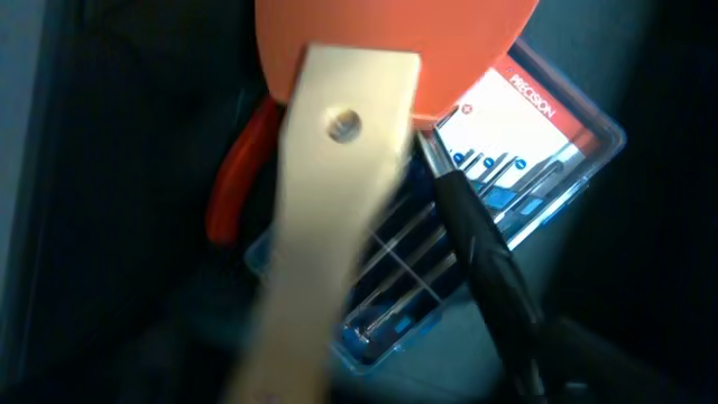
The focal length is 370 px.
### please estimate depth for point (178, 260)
0.169 meters

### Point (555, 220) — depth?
0.144 meters

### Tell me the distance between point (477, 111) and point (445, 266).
0.063 meters

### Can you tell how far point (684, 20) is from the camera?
0.131 meters

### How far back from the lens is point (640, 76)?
0.135 meters

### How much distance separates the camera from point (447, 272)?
0.148 meters

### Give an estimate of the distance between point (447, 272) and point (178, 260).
0.121 meters

